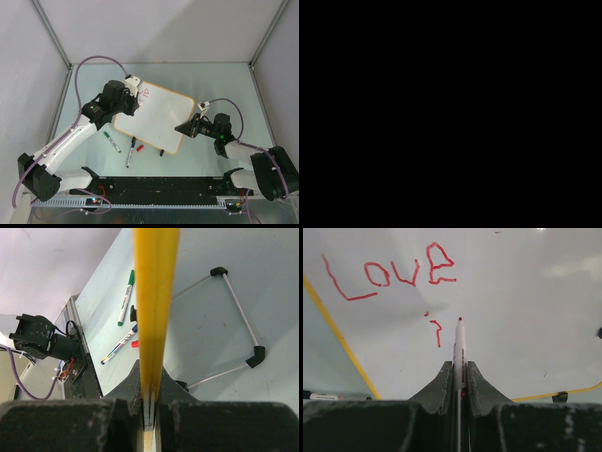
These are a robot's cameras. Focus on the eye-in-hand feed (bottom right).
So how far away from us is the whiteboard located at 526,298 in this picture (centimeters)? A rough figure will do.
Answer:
20 centimeters.
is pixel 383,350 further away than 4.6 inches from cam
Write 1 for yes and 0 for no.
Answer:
1
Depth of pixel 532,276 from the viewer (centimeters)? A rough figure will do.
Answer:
19 centimeters.
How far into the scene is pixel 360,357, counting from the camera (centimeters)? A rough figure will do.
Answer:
26 centimeters.
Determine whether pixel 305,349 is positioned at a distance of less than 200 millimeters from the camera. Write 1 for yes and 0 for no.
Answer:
0
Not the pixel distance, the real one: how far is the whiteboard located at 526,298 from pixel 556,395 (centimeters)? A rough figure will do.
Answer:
20 centimeters.
